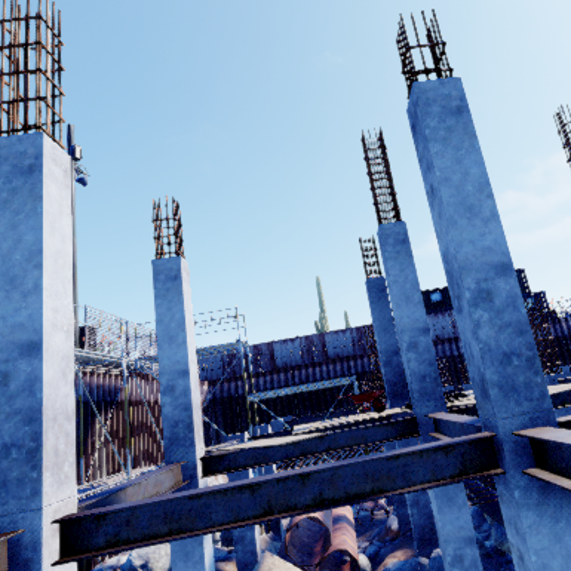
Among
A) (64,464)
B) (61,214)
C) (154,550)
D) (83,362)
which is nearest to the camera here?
(64,464)

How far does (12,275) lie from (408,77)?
5.20 m

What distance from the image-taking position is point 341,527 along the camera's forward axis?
631 inches

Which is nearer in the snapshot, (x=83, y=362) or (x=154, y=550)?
(x=154, y=550)

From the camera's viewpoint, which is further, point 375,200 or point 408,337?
point 375,200

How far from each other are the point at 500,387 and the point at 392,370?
32.9ft

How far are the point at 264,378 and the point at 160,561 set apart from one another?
20631mm

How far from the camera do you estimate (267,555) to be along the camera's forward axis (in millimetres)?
6788

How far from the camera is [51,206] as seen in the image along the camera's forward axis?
19.1ft

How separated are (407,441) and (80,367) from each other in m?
11.5

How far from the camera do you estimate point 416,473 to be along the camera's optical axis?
15.8ft

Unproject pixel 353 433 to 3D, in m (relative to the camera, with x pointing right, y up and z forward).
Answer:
(1.46, -3.00, 9.73)

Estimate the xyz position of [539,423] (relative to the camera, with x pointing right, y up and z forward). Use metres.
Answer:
(2.57, -1.39, 4.53)

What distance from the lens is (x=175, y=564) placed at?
9.35 meters

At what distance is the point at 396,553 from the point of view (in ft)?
53.7

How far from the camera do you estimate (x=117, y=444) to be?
2036 centimetres

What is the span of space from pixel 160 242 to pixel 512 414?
866cm

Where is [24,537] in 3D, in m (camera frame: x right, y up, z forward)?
(-2.32, -2.28, 4.88)

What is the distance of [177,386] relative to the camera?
10087mm

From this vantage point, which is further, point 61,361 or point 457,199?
point 61,361

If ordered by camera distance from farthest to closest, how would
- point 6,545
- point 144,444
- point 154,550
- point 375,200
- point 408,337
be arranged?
point 144,444 → point 154,550 → point 375,200 → point 408,337 → point 6,545

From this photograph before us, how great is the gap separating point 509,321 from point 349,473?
2.30 metres

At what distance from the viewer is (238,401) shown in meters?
34.4
